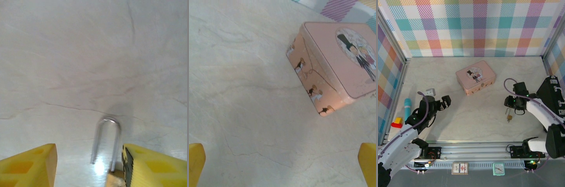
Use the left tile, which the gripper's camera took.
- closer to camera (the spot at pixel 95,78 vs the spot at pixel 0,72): the spot at pixel 95,78
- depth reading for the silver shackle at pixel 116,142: 15.6 cm
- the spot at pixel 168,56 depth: 13.7 cm
